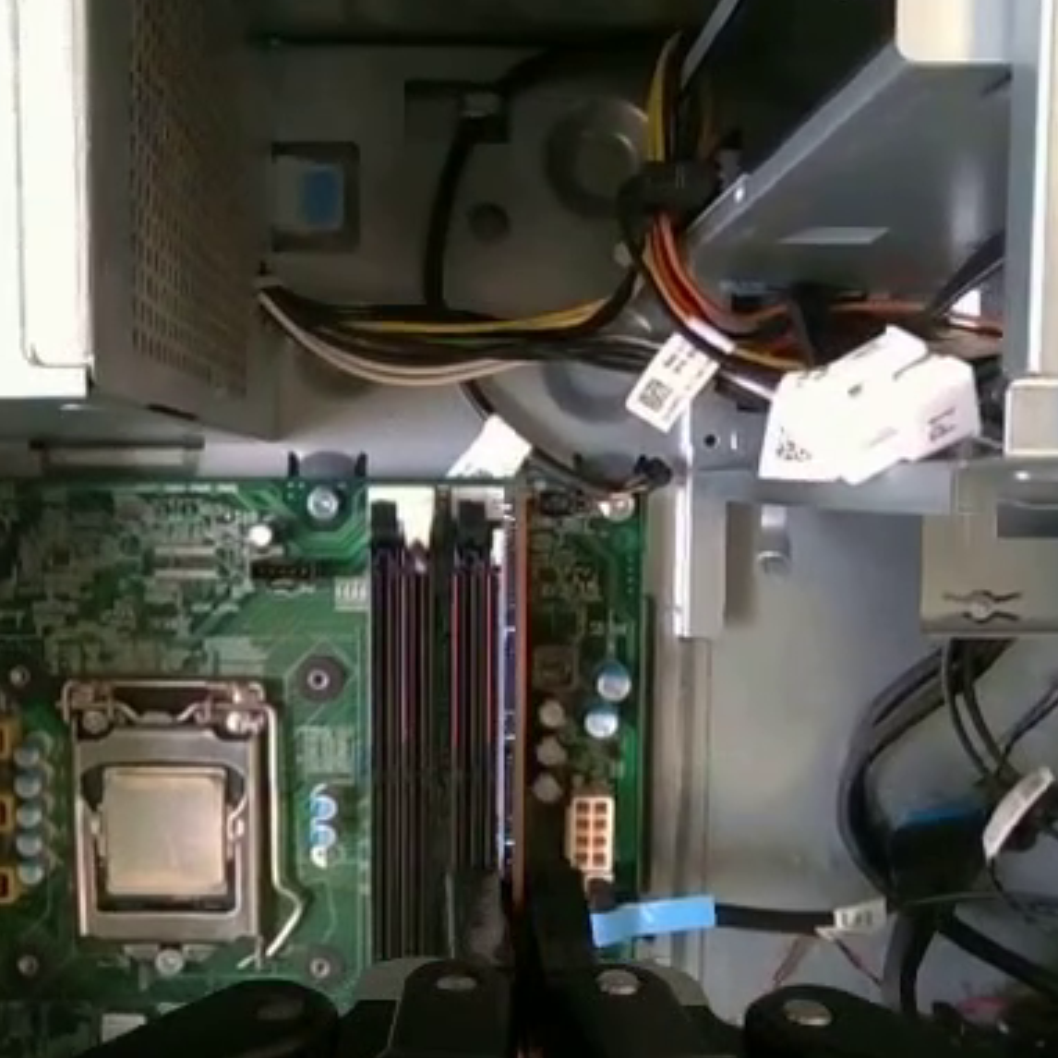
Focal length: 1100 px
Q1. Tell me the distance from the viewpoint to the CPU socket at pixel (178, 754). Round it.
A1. 27 centimetres.

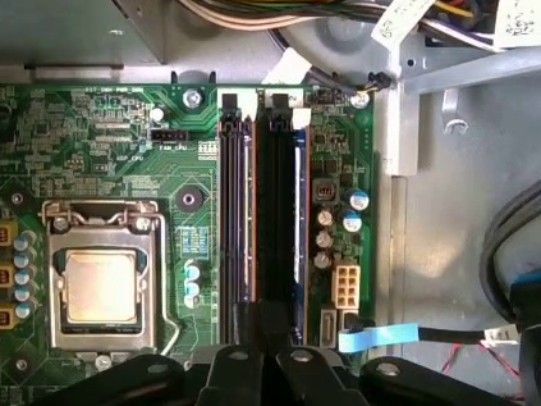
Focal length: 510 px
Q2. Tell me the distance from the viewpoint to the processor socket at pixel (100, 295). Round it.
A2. 22 centimetres.

